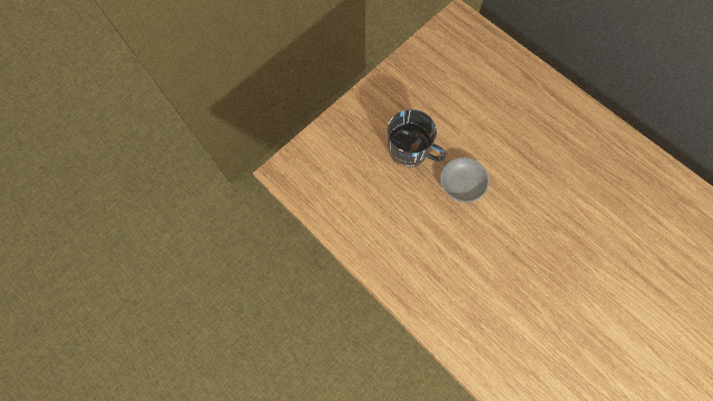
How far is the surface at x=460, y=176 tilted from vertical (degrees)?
88
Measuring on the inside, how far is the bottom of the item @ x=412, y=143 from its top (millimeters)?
72
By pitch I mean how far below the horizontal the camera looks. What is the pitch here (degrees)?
71
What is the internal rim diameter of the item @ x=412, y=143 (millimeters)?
89
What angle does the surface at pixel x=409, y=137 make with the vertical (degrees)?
89
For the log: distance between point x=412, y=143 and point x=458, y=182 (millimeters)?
120
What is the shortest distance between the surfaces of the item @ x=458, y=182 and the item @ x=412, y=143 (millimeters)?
12
